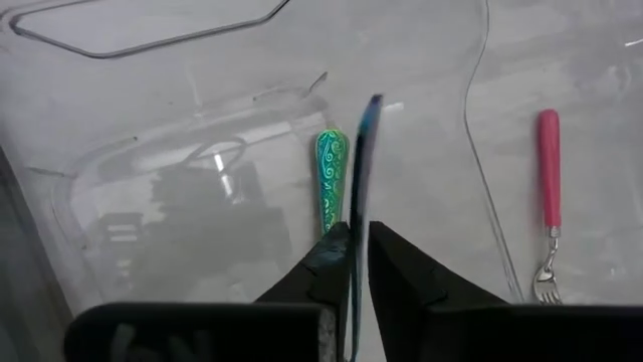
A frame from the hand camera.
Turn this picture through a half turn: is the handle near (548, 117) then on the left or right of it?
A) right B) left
B
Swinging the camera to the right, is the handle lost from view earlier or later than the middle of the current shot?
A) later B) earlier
A
